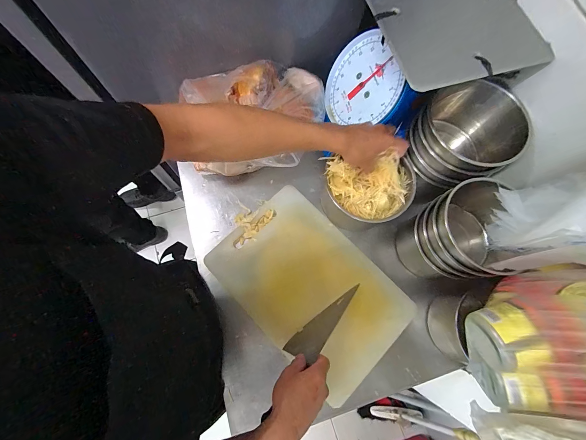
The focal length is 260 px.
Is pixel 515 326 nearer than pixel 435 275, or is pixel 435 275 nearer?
pixel 515 326

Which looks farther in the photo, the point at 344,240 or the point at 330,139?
the point at 344,240

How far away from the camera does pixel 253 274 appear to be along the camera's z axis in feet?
1.83

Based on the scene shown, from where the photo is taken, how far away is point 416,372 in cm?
52.5

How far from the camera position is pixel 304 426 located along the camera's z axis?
0.35 m

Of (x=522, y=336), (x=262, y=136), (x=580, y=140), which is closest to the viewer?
(x=522, y=336)

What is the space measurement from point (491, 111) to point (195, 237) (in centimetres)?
62.5

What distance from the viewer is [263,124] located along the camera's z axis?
0.36 m

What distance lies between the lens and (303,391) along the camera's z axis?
370 millimetres

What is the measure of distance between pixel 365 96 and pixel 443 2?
0.603ft

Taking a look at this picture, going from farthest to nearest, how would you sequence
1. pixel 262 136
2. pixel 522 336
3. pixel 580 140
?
pixel 580 140
pixel 262 136
pixel 522 336

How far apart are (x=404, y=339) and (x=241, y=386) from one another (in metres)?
0.34

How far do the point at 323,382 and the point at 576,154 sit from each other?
0.53 metres

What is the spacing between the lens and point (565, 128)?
415 millimetres

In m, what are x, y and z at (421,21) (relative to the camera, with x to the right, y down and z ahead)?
(0.201, -0.311, 0.407)

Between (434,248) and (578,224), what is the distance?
23.6 cm

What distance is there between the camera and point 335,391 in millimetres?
485

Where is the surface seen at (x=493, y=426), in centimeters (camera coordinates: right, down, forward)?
(22.3, 23.1, 29.0)

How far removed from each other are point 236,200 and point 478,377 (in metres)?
0.52

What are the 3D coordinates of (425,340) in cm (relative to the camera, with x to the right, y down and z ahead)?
(29.1, 26.5, 57.1)

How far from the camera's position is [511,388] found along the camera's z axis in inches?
12.06

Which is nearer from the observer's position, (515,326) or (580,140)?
(515,326)

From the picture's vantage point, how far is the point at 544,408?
0.28 m
